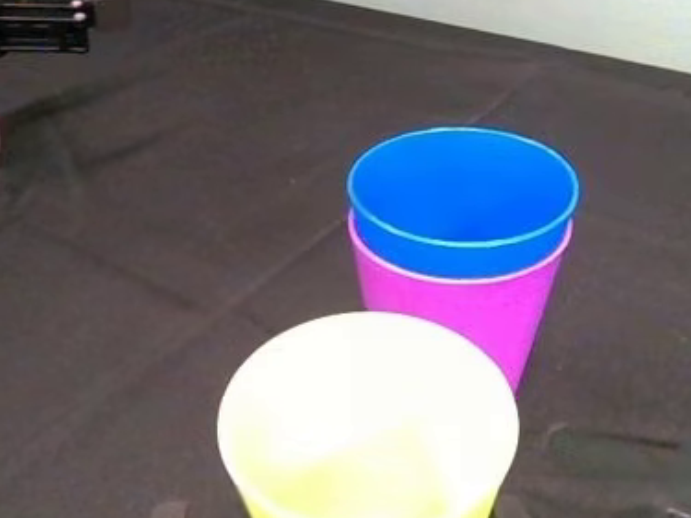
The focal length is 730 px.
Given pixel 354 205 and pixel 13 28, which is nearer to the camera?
pixel 354 205

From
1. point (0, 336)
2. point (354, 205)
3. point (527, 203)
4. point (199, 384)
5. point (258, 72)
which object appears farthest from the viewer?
point (258, 72)

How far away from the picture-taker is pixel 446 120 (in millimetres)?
442

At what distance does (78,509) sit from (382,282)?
0.420 feet

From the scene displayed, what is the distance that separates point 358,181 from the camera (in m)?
0.218

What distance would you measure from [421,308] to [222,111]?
0.306 metres

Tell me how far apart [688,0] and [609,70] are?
293mm

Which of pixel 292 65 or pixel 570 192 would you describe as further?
pixel 292 65

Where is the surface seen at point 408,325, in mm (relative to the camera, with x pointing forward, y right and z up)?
(172, 14, -16)

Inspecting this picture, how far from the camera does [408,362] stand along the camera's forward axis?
6.87 inches

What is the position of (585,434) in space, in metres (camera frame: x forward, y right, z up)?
(0.252, 0.082, -0.060)

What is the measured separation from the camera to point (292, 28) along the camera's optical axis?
58.4 cm

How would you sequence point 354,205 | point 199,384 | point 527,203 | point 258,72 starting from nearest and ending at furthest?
1. point 354,205
2. point 527,203
3. point 199,384
4. point 258,72

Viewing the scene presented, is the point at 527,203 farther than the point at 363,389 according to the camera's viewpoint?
Yes

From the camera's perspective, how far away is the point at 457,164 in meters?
0.239

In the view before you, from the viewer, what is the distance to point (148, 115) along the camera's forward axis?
1.542 feet

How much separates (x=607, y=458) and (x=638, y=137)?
0.229m

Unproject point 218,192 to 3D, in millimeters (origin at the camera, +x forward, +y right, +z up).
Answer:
(389, -69, 36)

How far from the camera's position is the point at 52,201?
39.0 centimetres

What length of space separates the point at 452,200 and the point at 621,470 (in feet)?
0.342

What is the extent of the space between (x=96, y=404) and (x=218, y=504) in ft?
0.227

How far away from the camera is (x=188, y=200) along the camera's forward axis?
1.259 feet

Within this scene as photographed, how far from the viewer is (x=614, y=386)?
27.0cm
